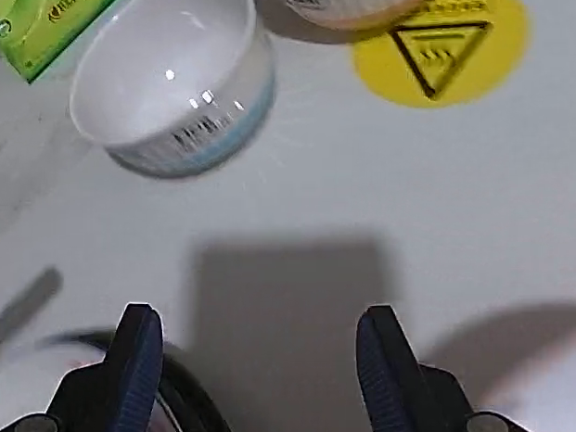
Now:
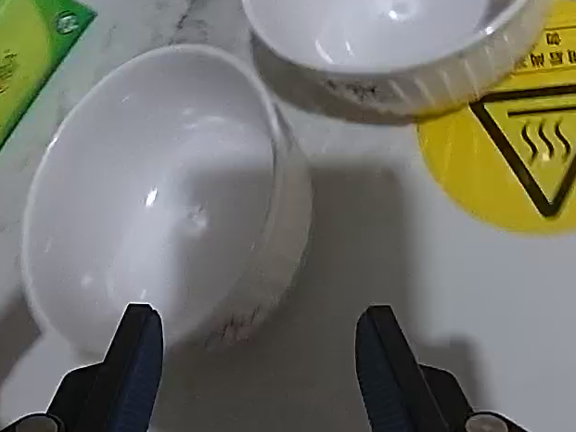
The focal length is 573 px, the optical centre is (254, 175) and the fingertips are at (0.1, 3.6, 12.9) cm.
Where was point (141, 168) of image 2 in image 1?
[160, 53]
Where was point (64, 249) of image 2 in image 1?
[98, 99]
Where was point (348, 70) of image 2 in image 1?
out of view
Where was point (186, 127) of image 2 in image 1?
[196, 27]
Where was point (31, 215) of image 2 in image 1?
[79, 72]
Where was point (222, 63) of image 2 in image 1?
out of view
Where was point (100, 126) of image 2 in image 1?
[137, 23]
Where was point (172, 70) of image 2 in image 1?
out of view
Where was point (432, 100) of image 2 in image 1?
[355, 12]
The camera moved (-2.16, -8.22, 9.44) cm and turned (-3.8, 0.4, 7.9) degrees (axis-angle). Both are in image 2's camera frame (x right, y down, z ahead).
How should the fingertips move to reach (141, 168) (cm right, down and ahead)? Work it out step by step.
Same point in image 1: (160, 53)
Lens distortion: small
Corrected for the turn = (160, 53) rotated by (3.8, -0.4, -7.9) degrees = (136, 27)
Shift in y = 27 - 168 = -141 px
Pixels from centre = 27 - 175 = -148 px
Depth = (focal length * move down - pixels from centre * move ahead) / shift = (573 * (-8.22) - (-148) * 9.44) / (-141) = (-4710.06 - (-1397.12)) / (-141) = -3312.94 / (-141) = 23.5 cm
Right of the camera = (x - centre x) * depth / focal length = (141 - 254) * 23.5 / 573 = -4.6 cm
Down from the camera = (y - centre y) * depth / focal length = (168 - 175) * 23.5 / 573 = -0.3 cm
Offset = (right, down, depth) - fingertips = (-4.6, -0.3, 23.5) - (0.1, 3.6, 12.9) = (-4.7, -3.9, 10.6) cm
Would closing now pinch that exact spot? no
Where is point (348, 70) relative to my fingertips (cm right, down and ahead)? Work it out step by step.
Same point in image 1: out of view, so can't triangulate
Depth by eye: about 16.5 cm
Right of the camera = (x - centre x) * depth / focal length = (348 - 254) * 16.5 / 573 = 2.7 cm
Down from the camera = (y - centre y) * depth / focal length = (70 - 175) * 16.5 / 573 = -3.0 cm
Offset = (right, down, depth) - fingertips = (2.7, -3.0, 16.5) - (0.1, 3.6, 12.9) = (2.6, -6.6, 3.6) cm
Would closing now pinch that exact spot? no
